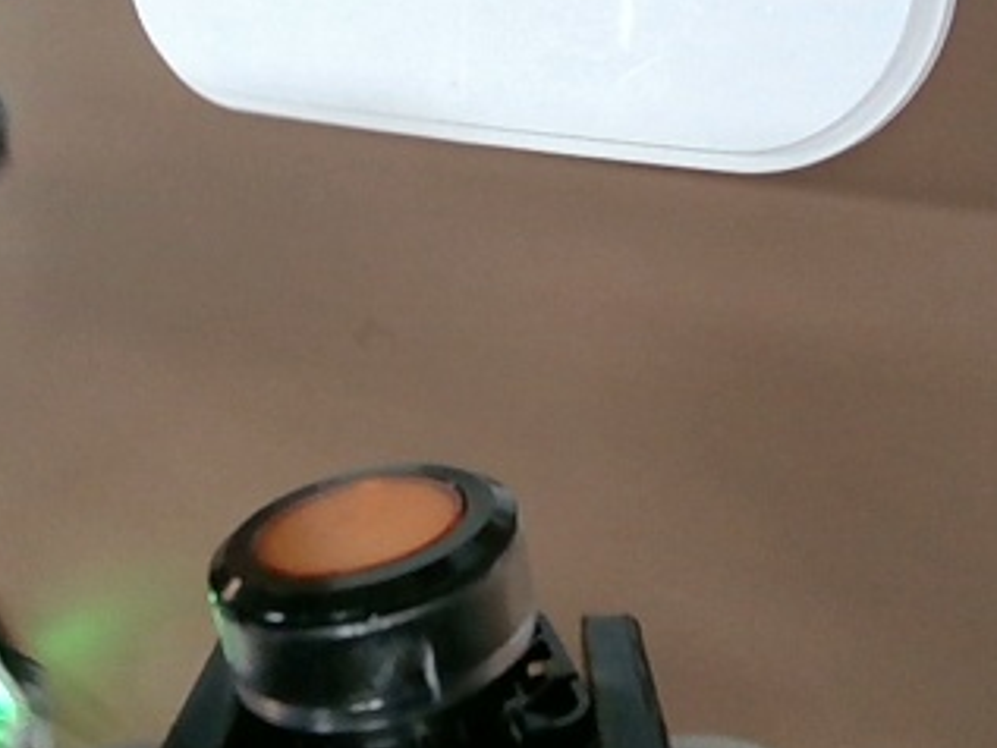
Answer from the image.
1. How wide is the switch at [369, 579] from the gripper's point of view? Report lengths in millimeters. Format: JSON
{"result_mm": 34}
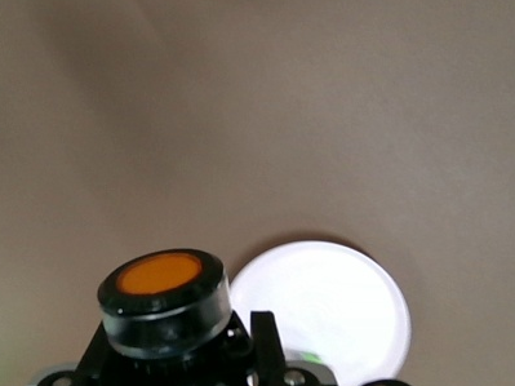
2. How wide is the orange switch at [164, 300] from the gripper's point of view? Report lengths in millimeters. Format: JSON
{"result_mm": 32}
